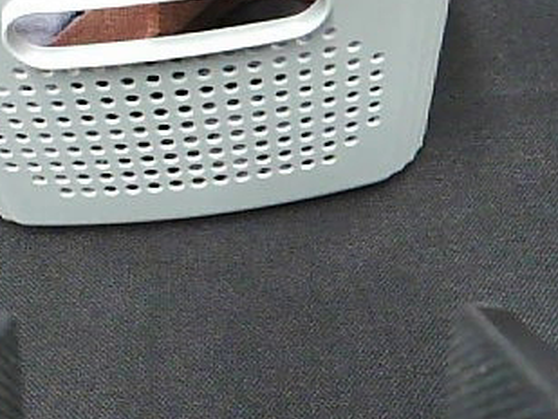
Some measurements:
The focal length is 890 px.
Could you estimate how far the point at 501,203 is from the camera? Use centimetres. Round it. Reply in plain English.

The point at 501,203 is at a depth of 44 cm.

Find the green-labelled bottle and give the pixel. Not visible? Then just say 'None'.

None

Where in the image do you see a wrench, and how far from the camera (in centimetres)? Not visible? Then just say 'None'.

None

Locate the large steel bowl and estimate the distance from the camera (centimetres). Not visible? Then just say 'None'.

None

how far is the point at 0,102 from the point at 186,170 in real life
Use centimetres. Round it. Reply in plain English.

In the real scene, the point at 186,170 and the point at 0,102 are separated by 9 cm, point to point.

